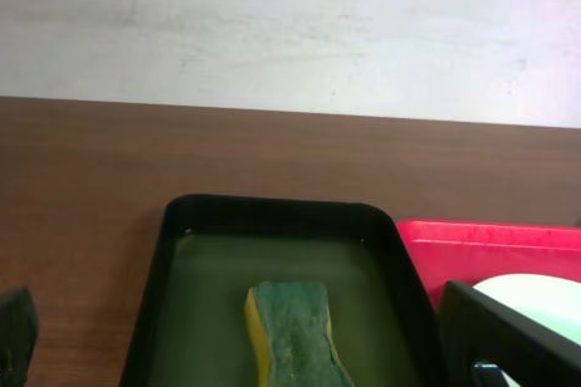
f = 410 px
Question: Judging by the photo, are the gripper fingertips left of the sponge at (287, 317) or right of it?
Answer: left

Question: is the red tray at (460, 250) to the right of the robot's gripper?
Answer: Yep

Question: In the picture, does the path from the sponge at (287, 317) to the red tray at (460, 250) go down or up?
Answer: up

